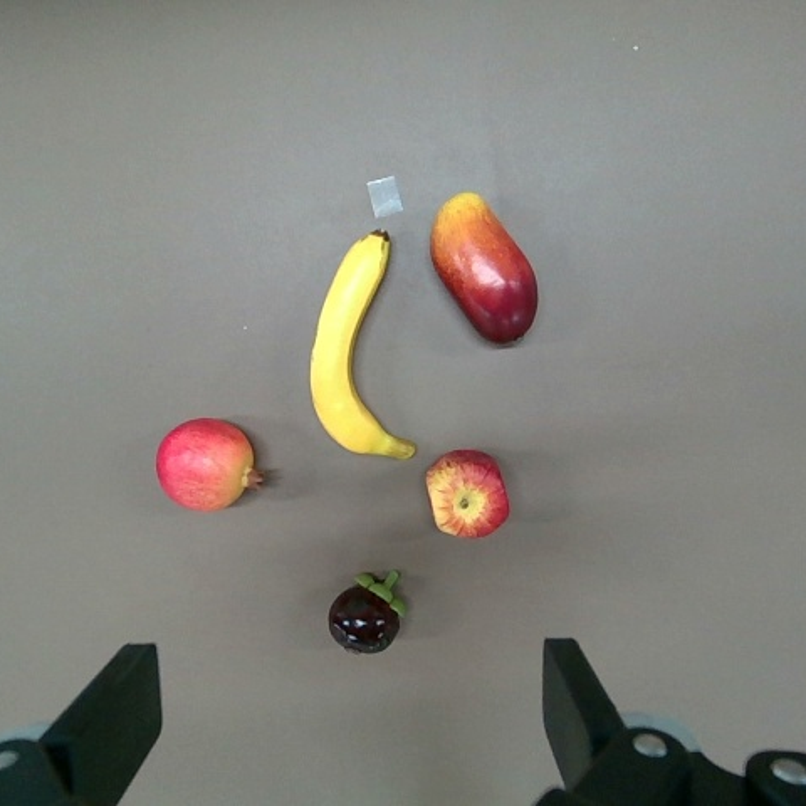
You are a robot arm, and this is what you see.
1. Camera-frame coordinates of the small round red apple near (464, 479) (x right, y down, z forward), in m?
0.053, 0.054, 0.512
2. What translation vector, in m, points from the camera to the curved yellow banana? Axes: x right, y down, z forward.
-0.042, 0.004, 0.538
